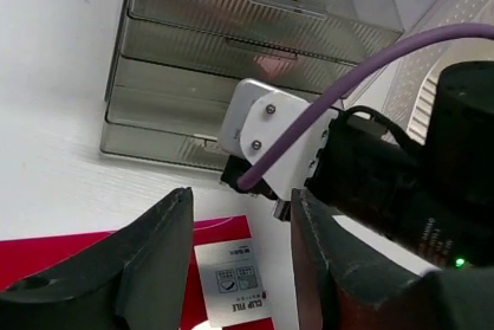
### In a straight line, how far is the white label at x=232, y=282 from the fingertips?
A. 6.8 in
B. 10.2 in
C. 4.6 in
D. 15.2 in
B. 10.2 in

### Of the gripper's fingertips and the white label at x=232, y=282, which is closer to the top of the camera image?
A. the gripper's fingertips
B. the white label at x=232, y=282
A. the gripper's fingertips

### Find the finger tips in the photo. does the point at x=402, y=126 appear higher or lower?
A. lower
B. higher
B. higher

